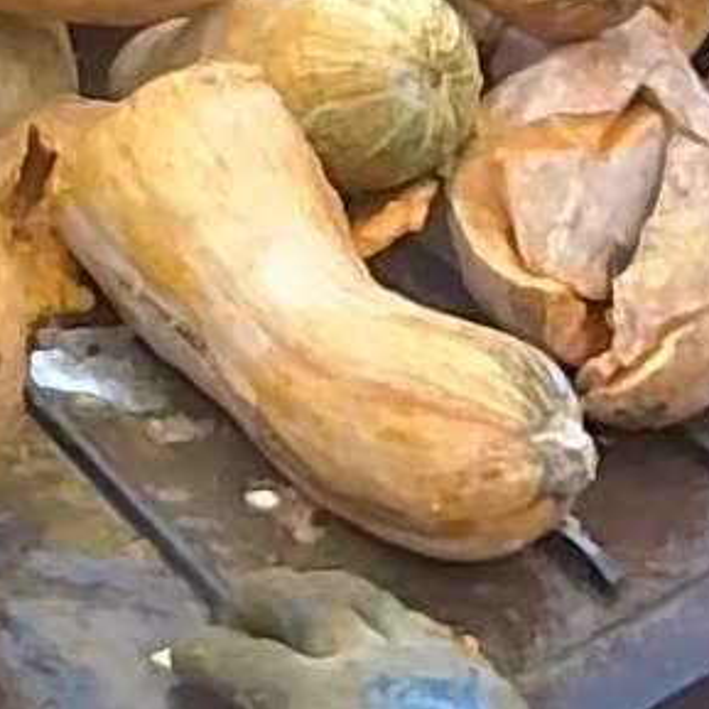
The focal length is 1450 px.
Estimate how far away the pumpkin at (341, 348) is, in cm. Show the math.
Edges: (110, 104), (548, 535)
Real size: about 24.7 cm
Size in the image = sqrt((548 - 110)^2 + (535 - 104)^2) = 614 px
Depth = focal length * real size / size in the image = 1450 * 24.7 / 614 = 58.3 cm
